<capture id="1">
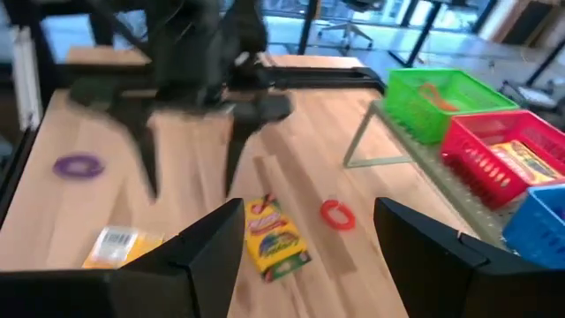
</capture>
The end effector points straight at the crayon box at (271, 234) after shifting 3.4 cm to the left and 17.3 cm down.
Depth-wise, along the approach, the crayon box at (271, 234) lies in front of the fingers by 22.1 cm.
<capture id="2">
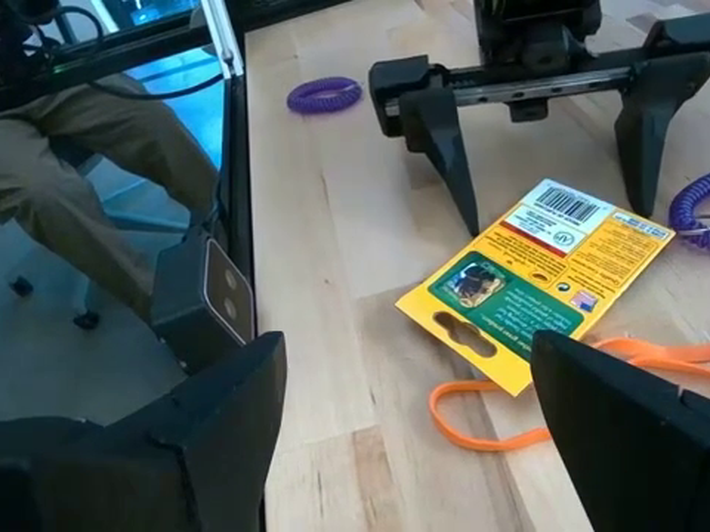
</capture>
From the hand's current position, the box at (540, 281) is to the right.
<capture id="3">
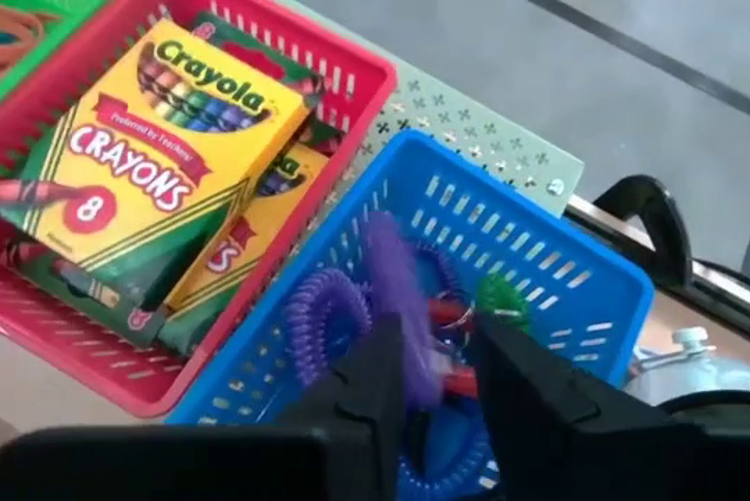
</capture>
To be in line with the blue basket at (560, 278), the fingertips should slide 5.0 cm to the right.
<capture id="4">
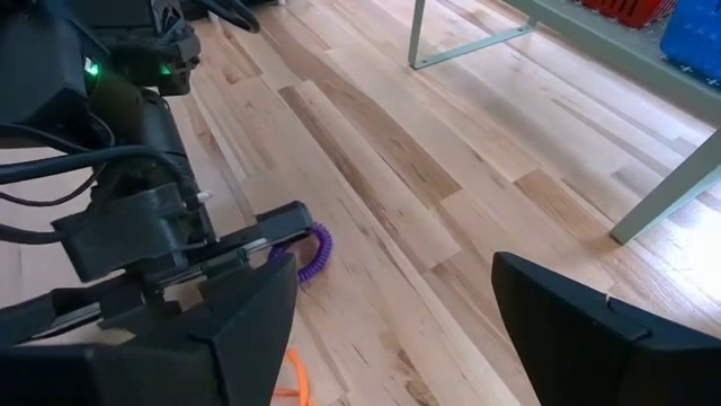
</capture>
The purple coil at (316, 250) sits 29.6 cm from the camera.
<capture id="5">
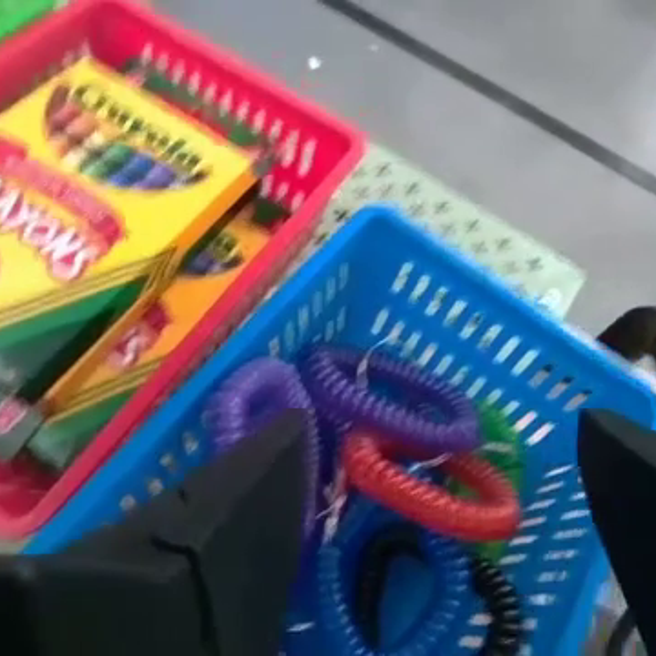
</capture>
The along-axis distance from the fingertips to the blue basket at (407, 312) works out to 9.3 cm.
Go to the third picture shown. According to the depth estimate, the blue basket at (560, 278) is 17.4 cm from the camera.
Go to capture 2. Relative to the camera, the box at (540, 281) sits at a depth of 22.0 cm.
